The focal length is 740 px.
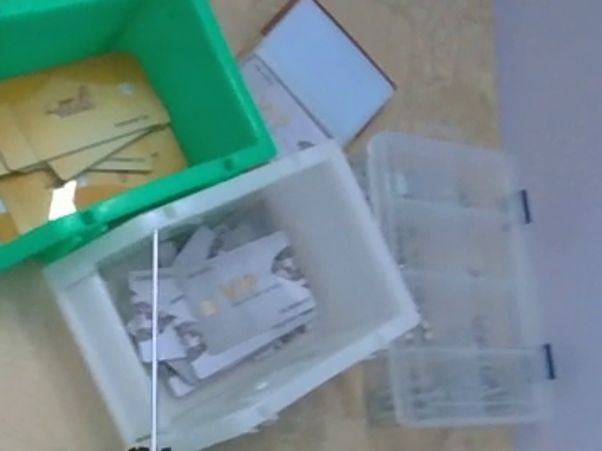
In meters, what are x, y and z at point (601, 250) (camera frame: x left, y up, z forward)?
(-0.209, -0.020, 0.567)

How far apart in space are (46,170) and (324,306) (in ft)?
0.638

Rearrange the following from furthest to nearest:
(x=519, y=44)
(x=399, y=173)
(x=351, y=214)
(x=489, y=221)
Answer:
1. (x=519, y=44)
2. (x=489, y=221)
3. (x=399, y=173)
4. (x=351, y=214)

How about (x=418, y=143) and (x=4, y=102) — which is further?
(x=418, y=143)

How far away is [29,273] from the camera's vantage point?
400mm

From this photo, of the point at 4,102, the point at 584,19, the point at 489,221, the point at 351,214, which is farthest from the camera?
the point at 584,19

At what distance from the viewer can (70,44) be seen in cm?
41.7

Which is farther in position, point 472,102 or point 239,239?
point 472,102

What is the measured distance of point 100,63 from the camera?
17.69 inches

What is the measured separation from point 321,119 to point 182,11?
0.494 ft

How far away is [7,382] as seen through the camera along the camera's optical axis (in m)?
0.375

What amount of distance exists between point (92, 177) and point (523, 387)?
1.096ft

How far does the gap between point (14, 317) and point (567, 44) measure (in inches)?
19.11

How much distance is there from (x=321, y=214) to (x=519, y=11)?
1.123 ft

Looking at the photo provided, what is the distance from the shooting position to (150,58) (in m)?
0.458

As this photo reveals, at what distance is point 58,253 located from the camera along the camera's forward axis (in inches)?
14.38

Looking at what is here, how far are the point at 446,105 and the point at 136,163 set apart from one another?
11.83 inches

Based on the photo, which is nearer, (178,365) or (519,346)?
(178,365)

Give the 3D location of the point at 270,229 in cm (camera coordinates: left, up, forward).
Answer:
(2.1, -0.3, 48.6)

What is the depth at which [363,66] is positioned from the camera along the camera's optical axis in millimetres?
563

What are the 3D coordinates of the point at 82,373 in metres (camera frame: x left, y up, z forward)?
(0.125, -0.084, 0.401)

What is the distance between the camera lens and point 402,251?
522 millimetres

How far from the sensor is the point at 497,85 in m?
0.693
